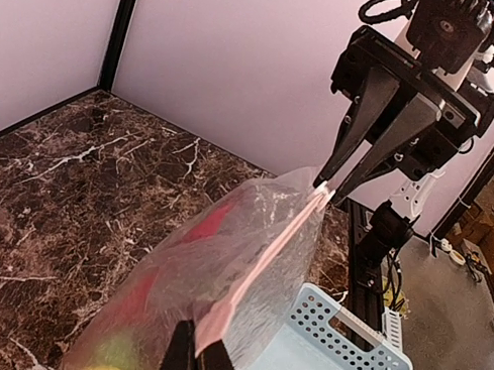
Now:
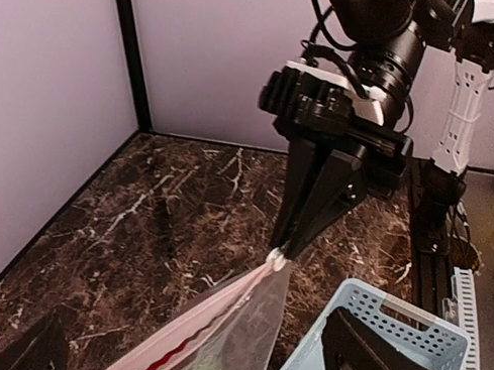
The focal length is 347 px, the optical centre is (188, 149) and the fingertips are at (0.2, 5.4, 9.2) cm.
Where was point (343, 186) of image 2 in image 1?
[414, 137]
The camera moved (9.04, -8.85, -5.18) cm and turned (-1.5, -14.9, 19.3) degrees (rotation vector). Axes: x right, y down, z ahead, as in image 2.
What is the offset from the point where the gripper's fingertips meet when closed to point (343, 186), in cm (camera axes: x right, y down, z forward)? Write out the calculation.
Same point in image 1: (414, 137)
Lens distortion: too large to triangulate
Depth ≈ 20.1 cm
Right of the camera ≈ 9.7 cm
Down from the camera ≈ 2.3 cm
Offset = (right, down, depth) − fingertips = (9.7, 2.3, 20.1) − (0.2, 5.4, 9.2) = (9.5, -3.1, 10.9) cm
Is that point where the fingertips would close? no
